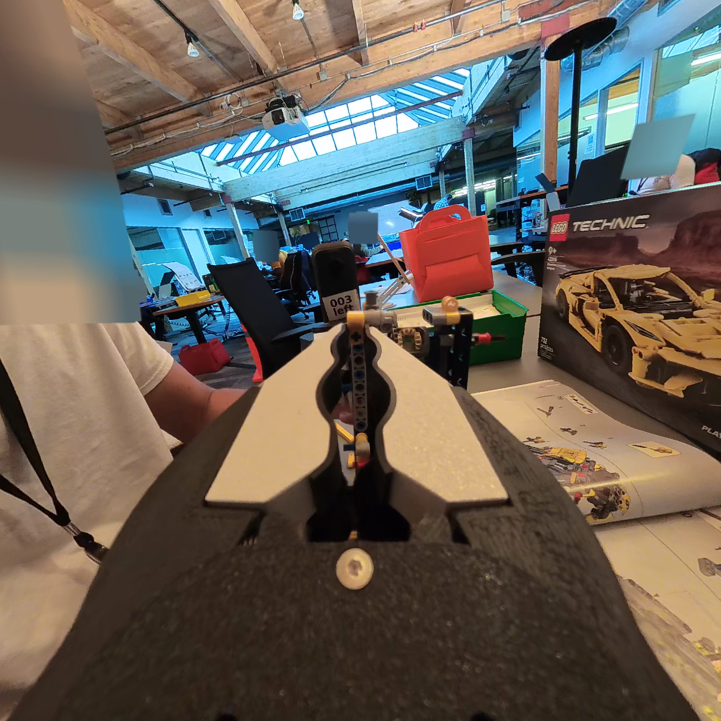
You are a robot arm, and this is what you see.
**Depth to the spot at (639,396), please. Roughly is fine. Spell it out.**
forty centimetres

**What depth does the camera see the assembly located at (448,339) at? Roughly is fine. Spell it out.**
eighteen centimetres

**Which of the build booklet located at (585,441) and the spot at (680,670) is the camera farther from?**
the build booklet located at (585,441)

